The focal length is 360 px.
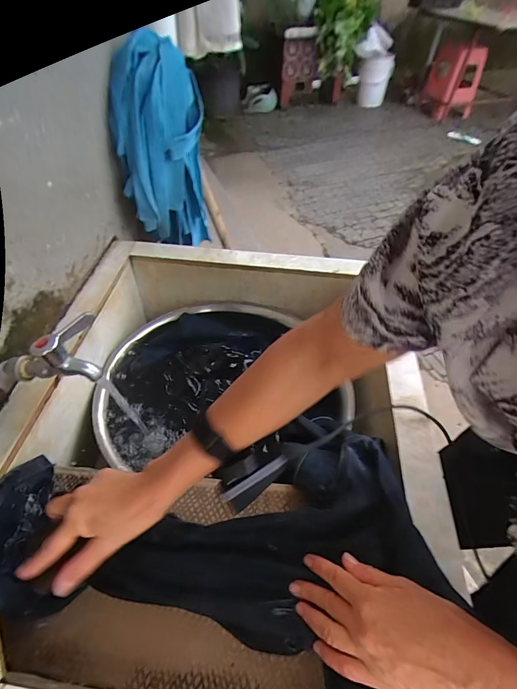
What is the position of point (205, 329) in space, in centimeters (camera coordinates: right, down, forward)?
(-10.3, -2.8, 68.5)

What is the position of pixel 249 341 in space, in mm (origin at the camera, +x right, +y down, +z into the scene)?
(-17, -5, 674)

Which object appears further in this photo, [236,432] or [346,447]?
[346,447]

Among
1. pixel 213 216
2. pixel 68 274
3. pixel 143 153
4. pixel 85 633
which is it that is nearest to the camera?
pixel 85 633

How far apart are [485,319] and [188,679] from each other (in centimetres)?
39.6

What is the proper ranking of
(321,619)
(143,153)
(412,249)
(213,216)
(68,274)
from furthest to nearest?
(213,216) → (143,153) → (68,274) → (321,619) → (412,249)

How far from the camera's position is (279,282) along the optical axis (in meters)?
0.688

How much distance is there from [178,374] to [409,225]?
46.6 centimetres

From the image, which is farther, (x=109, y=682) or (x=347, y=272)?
(x=347, y=272)

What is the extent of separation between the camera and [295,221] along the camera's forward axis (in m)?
2.205

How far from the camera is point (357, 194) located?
2.513m

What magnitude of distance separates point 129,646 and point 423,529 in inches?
12.55

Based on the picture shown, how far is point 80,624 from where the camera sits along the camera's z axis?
0.355 meters

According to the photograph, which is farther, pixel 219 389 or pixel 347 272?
pixel 347 272

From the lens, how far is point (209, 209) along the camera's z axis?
2.657 feet

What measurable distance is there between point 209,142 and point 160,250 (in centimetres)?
218.8

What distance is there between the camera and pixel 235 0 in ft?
1.950

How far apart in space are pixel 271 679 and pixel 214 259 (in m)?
0.585

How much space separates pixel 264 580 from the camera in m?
0.361

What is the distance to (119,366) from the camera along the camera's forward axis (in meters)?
0.614

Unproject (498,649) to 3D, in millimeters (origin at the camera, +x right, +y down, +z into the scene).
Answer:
(163, 208, 241)

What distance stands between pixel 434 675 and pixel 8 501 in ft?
1.448

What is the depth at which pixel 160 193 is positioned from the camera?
26.72 inches
